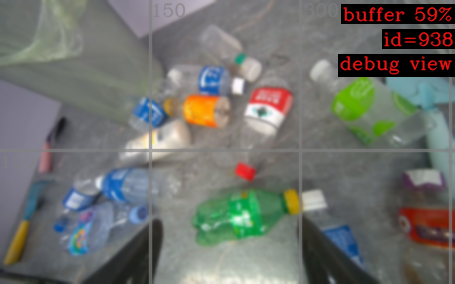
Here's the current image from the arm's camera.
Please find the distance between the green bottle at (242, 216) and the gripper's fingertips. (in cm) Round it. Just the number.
13

